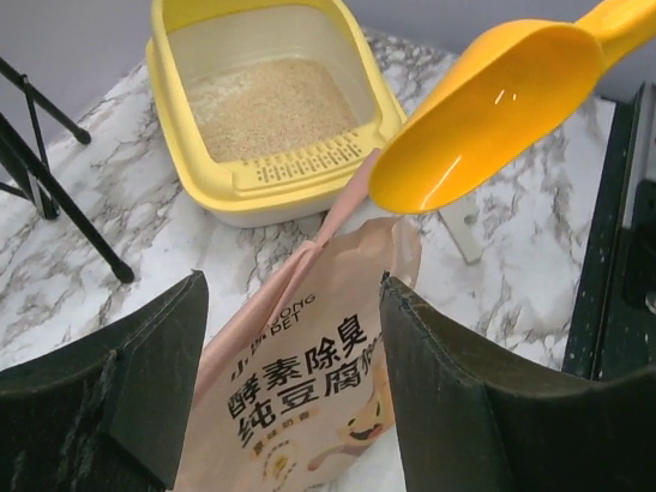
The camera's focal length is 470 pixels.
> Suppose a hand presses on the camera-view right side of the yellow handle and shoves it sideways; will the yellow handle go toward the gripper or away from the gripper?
Toward the gripper
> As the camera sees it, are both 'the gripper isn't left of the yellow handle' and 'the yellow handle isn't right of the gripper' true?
No
